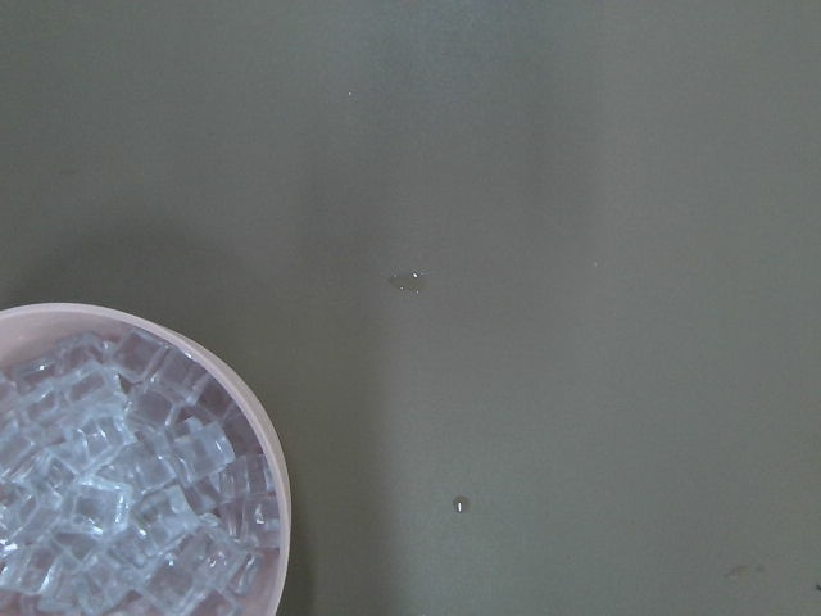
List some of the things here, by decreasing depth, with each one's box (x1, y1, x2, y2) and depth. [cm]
- water droplet: [387, 271, 427, 294], 35.2 cm
- clear plastic cube: [12, 353, 59, 395], 30.3 cm
- clear plastic cube: [219, 454, 275, 501], 30.2 cm
- clear plastic cube: [228, 552, 264, 597], 30.1 cm
- clear plastic cube: [183, 475, 223, 515], 30.1 cm
- clear plastic cube: [240, 495, 280, 548], 30.0 cm
- clear plastic cube: [178, 525, 246, 590], 29.9 cm
- clear plastic cube: [172, 422, 235, 485], 29.9 cm
- clear plastic cube: [126, 389, 177, 429], 29.7 cm
- clear plastic cube: [112, 329, 169, 382], 29.7 cm
- clear plastic cube: [0, 432, 38, 479], 29.7 cm
- clear plastic cube: [141, 557, 196, 615], 29.6 cm
- clear plastic cube: [149, 349, 207, 402], 29.5 cm
- clear plastic cube: [0, 545, 59, 595], 29.4 cm
- clear plastic cube: [131, 485, 199, 551], 29.4 cm
- clear plastic cube: [76, 554, 131, 616], 29.2 cm
- clear plastic cube: [60, 476, 132, 535], 29.0 cm
- pink bowl: [0, 303, 291, 616], 28.8 cm

